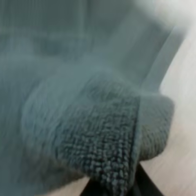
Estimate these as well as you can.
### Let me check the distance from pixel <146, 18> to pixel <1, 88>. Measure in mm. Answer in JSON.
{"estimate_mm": 131}

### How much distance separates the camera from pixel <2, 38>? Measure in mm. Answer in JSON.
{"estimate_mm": 197}

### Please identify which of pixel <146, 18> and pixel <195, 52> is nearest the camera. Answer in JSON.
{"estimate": "pixel <146, 18>"}

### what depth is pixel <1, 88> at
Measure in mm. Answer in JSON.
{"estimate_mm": 186}

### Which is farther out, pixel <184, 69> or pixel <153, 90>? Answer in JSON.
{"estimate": "pixel <184, 69>"}

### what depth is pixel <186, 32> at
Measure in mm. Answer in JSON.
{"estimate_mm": 303}

